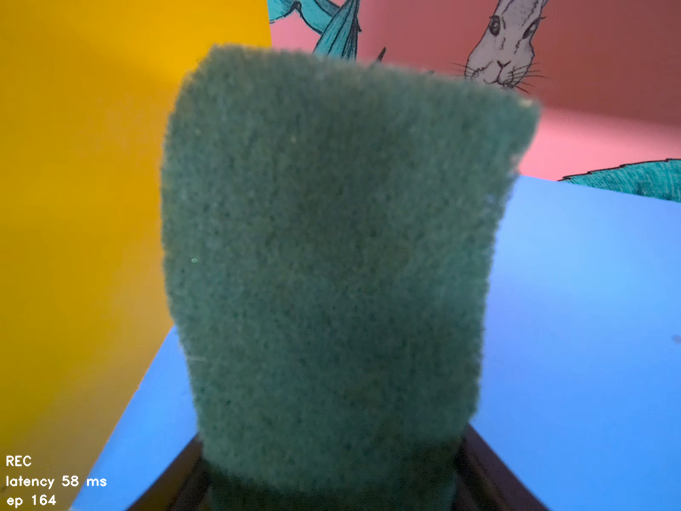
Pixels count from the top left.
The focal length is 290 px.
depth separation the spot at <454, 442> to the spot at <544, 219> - 9.9cm
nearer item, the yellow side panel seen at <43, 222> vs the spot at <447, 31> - the yellow side panel seen at <43, 222>
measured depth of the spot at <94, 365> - 8.7cm
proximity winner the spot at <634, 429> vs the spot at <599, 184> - the spot at <634, 429>
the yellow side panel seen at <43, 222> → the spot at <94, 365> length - 4.5cm
